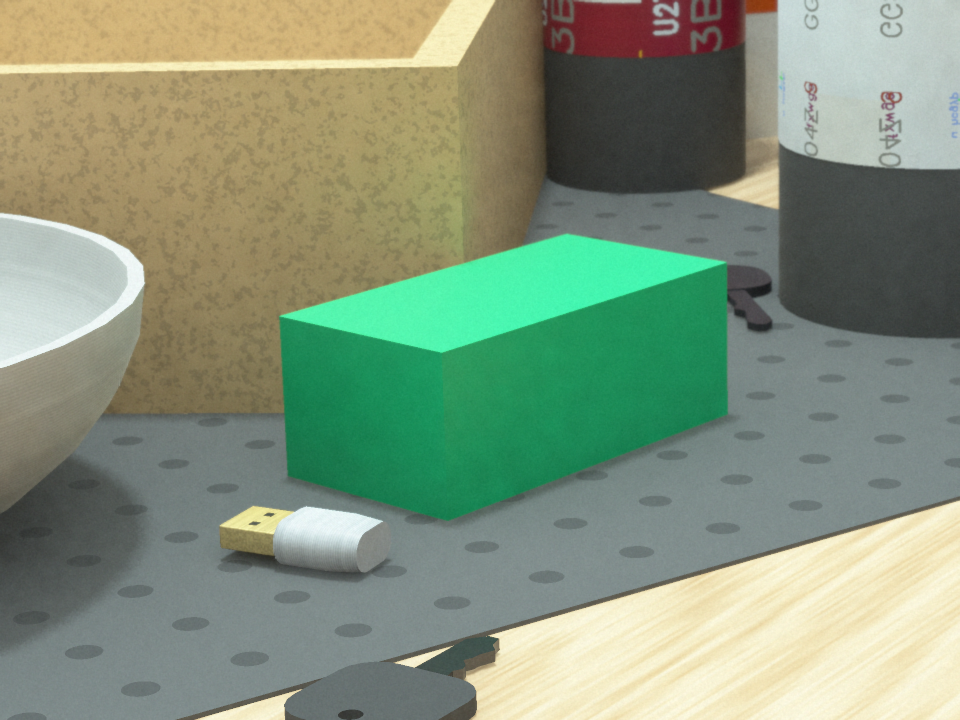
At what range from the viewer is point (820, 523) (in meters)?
0.503

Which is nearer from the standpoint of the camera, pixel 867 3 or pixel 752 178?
pixel 867 3

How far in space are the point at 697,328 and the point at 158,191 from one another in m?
0.118

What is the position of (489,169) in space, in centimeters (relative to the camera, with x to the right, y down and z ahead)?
(0.2, -4.5, 63.0)

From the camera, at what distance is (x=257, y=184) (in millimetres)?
569

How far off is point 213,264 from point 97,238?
0.139 feet

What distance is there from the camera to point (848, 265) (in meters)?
0.628

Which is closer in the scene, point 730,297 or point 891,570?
point 891,570

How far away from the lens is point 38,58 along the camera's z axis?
0.966 m

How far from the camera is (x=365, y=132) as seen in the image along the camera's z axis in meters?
0.564

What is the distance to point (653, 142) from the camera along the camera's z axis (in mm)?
778

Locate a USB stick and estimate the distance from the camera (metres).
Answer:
[310,538], 0.484 metres

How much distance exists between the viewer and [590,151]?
0.785 metres

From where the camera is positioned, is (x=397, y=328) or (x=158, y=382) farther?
(x=158, y=382)

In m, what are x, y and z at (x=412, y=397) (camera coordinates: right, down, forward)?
(-0.013, 0.007, 0.510)

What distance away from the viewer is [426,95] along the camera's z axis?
561 millimetres

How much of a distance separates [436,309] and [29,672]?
0.126 metres

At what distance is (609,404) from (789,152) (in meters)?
0.124
